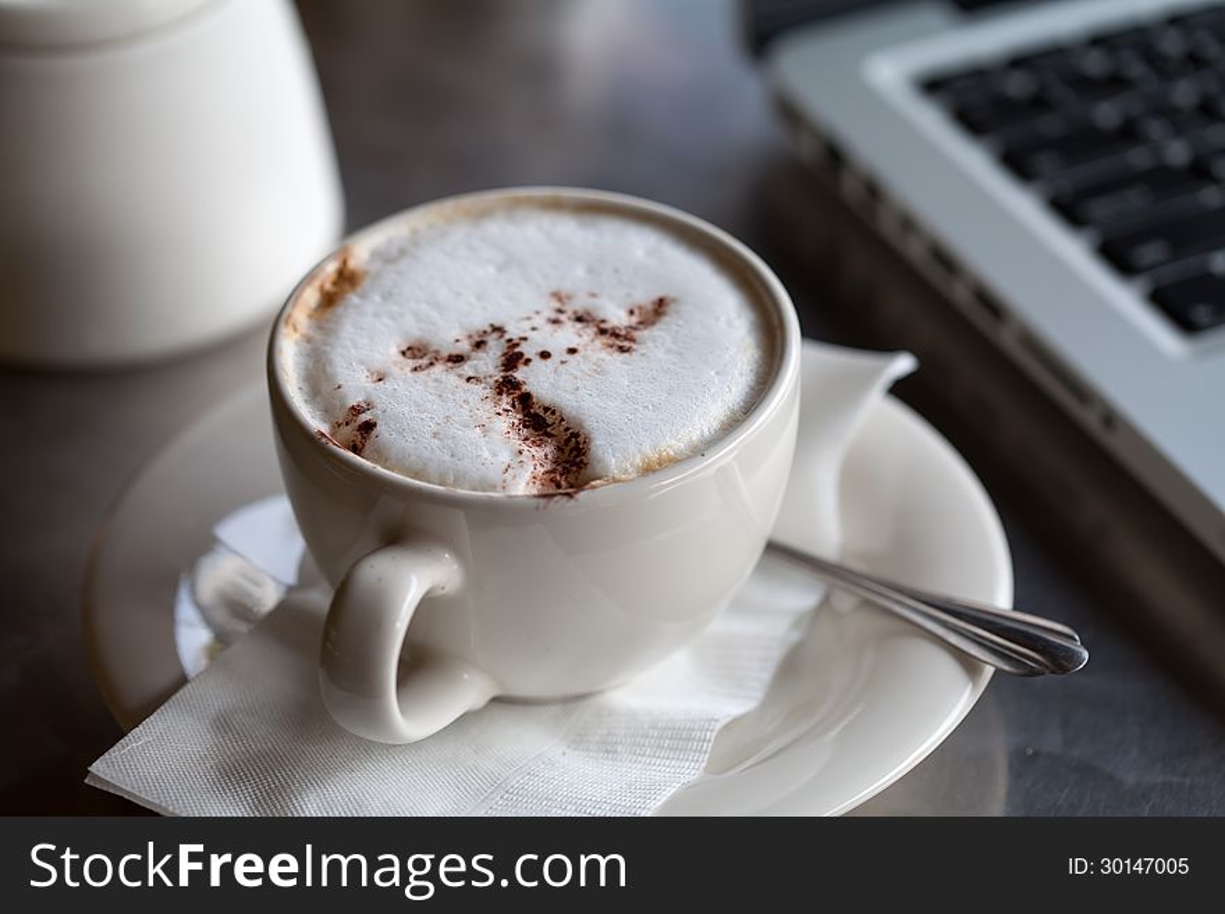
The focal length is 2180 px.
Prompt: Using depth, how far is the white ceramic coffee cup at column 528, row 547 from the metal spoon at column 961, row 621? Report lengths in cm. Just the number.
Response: 8.0

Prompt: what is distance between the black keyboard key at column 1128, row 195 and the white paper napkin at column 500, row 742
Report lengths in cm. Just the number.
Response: 19.6

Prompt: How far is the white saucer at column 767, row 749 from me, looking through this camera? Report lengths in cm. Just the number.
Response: 35.9

